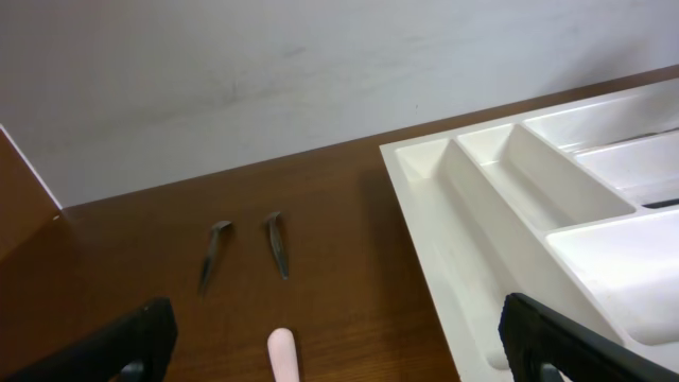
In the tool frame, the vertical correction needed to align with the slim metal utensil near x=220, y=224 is 173 mm down.
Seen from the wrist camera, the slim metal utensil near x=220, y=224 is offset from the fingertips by 164 mm to the left.
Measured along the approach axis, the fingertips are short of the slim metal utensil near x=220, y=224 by 329 mm.
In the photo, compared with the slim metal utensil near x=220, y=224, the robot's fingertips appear lower.
